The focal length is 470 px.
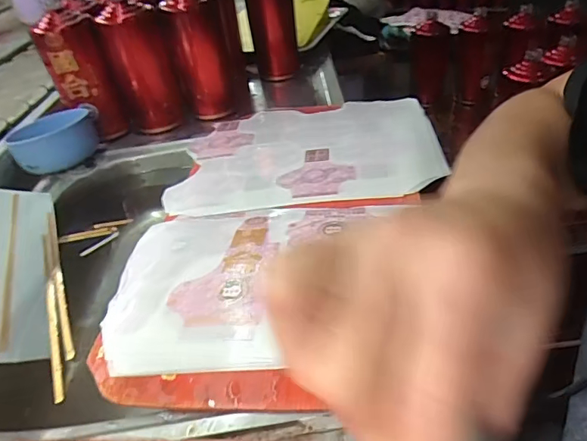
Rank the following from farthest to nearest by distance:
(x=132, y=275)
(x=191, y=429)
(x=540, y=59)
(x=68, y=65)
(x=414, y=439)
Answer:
1. (x=540, y=59)
2. (x=68, y=65)
3. (x=132, y=275)
4. (x=191, y=429)
5. (x=414, y=439)

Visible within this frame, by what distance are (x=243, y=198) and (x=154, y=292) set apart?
5.81 inches

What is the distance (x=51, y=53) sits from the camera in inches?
23.26

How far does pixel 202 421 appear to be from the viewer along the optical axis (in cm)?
31.2

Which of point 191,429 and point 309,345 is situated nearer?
point 309,345

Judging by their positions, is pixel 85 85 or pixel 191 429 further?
pixel 85 85

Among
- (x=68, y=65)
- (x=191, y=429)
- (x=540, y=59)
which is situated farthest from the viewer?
(x=540, y=59)

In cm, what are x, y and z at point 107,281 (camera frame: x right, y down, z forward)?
(-22.2, 7.3, 57.8)

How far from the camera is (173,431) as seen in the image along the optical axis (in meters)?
0.310

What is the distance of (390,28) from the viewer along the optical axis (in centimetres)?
180.3

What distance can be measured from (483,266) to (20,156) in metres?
0.600

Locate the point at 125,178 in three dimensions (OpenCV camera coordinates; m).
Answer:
(-0.223, -0.056, 0.646)

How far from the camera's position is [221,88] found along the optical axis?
69.7 cm

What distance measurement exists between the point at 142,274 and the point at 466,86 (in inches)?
32.79

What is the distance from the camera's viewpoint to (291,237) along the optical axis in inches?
17.60

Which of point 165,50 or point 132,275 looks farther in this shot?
point 165,50

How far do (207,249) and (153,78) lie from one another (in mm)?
329

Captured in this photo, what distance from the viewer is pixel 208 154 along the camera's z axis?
1.996 feet

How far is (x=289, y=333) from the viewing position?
13.3cm

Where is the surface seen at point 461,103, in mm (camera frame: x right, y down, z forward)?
(372, -259, 1032)

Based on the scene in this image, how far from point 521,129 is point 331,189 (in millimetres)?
247

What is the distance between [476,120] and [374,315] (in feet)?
3.380

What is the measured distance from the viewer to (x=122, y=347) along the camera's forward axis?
0.370 metres
